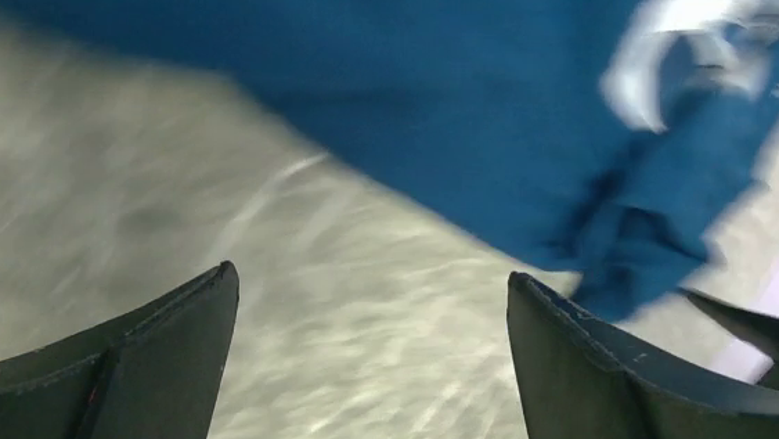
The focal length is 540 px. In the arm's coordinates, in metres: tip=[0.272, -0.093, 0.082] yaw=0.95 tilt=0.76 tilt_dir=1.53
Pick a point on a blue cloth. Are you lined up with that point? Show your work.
Blue cloth: pixel (432, 27)
Spot straight below the gripper: (261, 193)
Offset right in the picture ≈ 0.072 m
Offset up in the picture ≈ 0.053 m
Picture right, in the arm's axes = (cos(yaw), sin(yaw)) = (cos(0.95), sin(0.95)) = (0.582, 0.813)
Picture up, in the arm's axes = (-sin(yaw), cos(yaw)) = (-0.813, 0.582)
Move = offset right × picture right + offset up × picture up = 0.072 × (0.582, 0.813) + 0.053 × (-0.813, 0.582) = (-0.001, 0.089) m
Target = tip + move = (0.272, -0.093) + (-0.001, 0.089) = (0.271, -0.004) m
Distance to move = √((-0.001)² + 0.089²) = 0.089 m
Lined up (within 0.02 m)? 0.089 ≥ 0.02, so no
